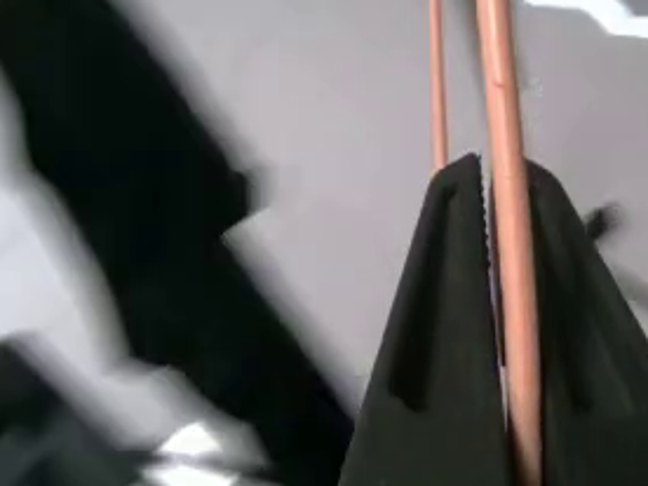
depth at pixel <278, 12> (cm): 229.4
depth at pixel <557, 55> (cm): 176.1
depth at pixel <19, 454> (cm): 56.1
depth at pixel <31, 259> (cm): 188.4
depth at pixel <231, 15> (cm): 238.1
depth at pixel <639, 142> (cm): 151.4
